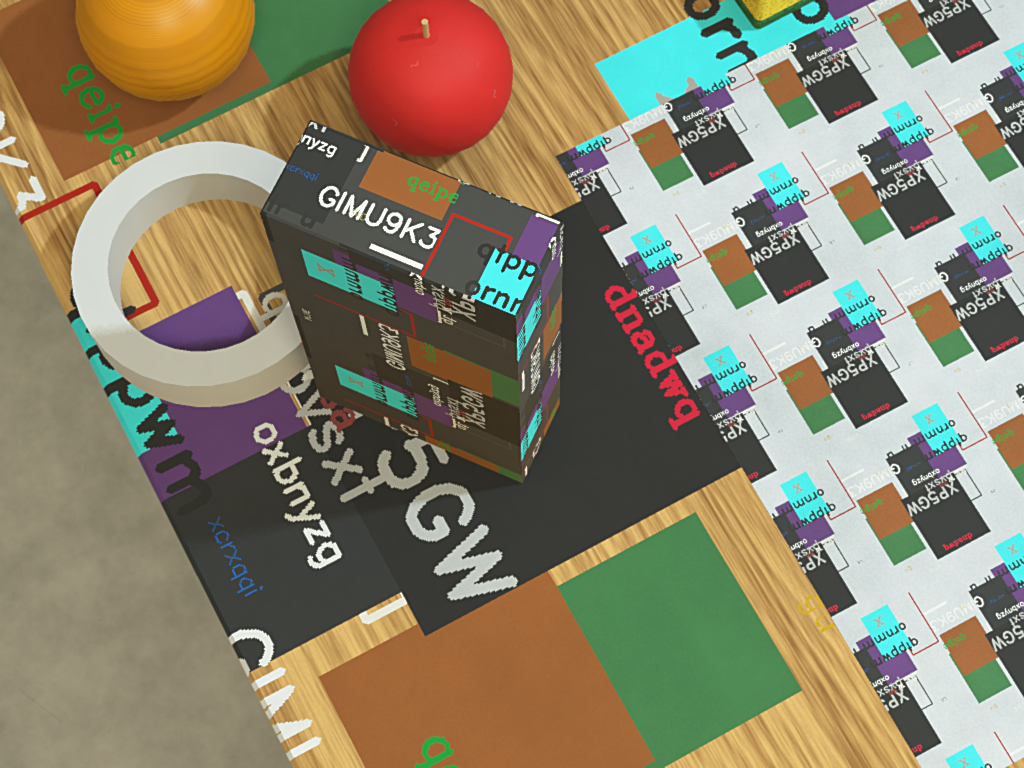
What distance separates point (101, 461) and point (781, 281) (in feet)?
3.586

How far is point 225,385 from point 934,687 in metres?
0.290

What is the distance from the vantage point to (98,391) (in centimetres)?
176.9

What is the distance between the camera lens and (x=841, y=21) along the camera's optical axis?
811mm

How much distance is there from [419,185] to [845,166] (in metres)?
0.253

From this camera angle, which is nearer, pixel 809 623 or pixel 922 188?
pixel 809 623

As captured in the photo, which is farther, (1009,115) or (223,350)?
(1009,115)

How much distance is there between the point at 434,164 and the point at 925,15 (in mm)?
217

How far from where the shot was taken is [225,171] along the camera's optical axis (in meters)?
0.765

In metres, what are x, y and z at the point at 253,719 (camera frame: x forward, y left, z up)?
(1.664, 0.224, -0.290)

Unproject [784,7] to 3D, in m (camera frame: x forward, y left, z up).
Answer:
(0.803, -0.114, 0.157)

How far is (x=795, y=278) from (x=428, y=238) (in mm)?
227

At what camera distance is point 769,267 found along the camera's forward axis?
2.536 feet

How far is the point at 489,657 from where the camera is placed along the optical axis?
721mm

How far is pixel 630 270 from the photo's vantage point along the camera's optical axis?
0.774 meters

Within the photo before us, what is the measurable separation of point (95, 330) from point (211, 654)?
981 millimetres

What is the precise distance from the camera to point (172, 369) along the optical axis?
737 millimetres

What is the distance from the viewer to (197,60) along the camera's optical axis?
0.758 m

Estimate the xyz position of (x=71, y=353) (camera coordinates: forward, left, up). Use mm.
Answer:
(1782, 408, 28)

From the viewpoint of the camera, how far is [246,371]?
2.415 ft
